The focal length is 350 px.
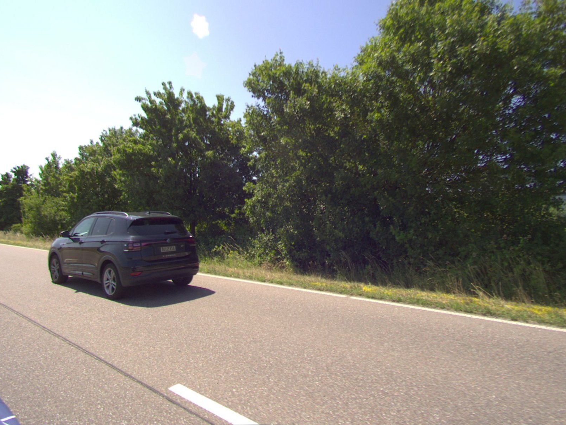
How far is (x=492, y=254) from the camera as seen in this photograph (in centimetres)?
853

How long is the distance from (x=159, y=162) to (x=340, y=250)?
29.5ft

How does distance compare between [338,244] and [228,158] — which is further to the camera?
[228,158]

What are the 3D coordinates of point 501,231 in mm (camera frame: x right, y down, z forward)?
(5506, 458, 9342)

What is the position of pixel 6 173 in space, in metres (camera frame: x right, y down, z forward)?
(-29.11, -3.97, 35.29)

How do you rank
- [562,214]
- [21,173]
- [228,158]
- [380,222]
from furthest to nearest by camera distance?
1. [21,173]
2. [228,158]
3. [380,222]
4. [562,214]

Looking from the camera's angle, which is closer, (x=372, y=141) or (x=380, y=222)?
(x=372, y=141)

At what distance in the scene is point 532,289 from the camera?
7160 millimetres

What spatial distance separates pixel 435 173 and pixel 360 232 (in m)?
2.34

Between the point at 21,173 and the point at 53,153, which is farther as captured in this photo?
the point at 21,173

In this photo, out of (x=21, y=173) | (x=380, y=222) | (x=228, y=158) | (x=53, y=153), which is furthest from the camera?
(x=21, y=173)

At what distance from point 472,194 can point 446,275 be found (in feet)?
6.57

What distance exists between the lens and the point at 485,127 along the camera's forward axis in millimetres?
8892

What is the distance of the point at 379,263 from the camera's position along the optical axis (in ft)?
32.9

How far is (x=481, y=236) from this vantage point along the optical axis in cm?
882

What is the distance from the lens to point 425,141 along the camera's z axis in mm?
10277

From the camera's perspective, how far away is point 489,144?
26.1 feet

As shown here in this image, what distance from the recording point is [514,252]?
26.1 feet

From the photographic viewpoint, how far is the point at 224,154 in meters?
15.6

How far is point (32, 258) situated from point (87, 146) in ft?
39.6

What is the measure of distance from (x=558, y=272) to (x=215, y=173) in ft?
37.4

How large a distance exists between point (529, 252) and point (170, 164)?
1245cm

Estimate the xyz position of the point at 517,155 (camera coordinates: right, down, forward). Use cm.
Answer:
(501, -119, 792)
